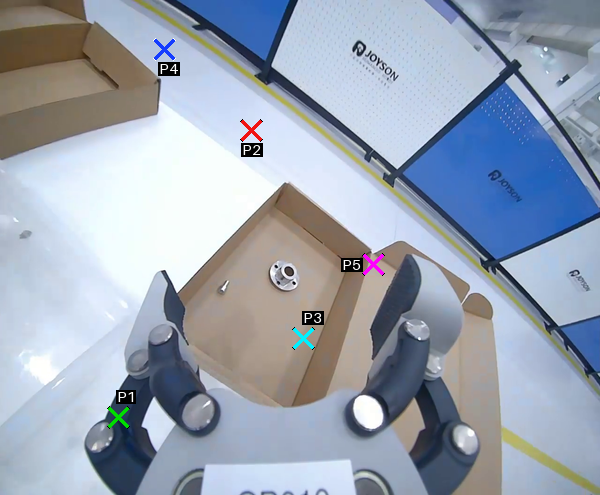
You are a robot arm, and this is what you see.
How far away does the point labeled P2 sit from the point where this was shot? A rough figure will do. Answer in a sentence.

The depth of the point labeled P2 is 4 ft.

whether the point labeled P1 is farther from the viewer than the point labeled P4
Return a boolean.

false

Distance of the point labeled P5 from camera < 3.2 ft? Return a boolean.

true

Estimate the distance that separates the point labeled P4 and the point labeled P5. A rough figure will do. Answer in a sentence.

Between the point labeled P4 and the point labeled P5, the distance is 6 ft.

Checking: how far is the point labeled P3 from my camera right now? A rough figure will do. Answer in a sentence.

Seen from the camera, the point labeled P3 lies at a depth of 1 ft.

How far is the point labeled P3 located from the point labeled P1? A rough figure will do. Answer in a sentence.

Measured point to point, the point labeled P3 and the point labeled P1 are 1 ft apart.

